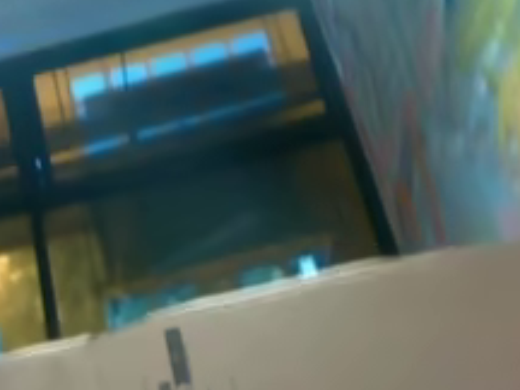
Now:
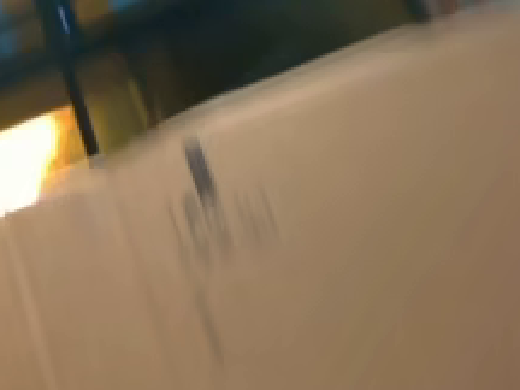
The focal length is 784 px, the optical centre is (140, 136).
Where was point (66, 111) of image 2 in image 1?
[27, 252]
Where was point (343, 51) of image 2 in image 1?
[301, 235]
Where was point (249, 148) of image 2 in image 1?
[225, 337]
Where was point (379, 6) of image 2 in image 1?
[338, 192]
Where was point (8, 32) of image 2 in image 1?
out of view
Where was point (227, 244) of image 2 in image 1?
out of view
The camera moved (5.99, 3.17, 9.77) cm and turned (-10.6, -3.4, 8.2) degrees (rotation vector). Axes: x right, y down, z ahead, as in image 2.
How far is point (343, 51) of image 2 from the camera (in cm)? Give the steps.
Match in image 1: (301, 235)
Lens distortion: small
Without the rotation = (301, 235) rotated by (10.6, 3.4, -8.2) degrees = (352, 63)
Parallax in y = 63 - 51 = 12 px
Pixels from centre = 63 - 136 = -73 px
Depth = (focal length * move down - pixels from centre * move ahead) / parallax = (784 * 3.17 - (-73) * 9.77) / 12 = (2485.28 - (-713.21)) / 12 = 3198.49 / 12 = 266.5 cm
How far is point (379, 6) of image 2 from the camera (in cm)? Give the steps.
Match in image 1: (338, 192)
Lens distortion: small
Without the rotation = (338, 192) rotated by (10.6, 3.4, -8.2) degrees = (386, 14)
Parallax in y = 14 - 6 = 8 px, too small to triangulate
Depth: about 269.2 cm
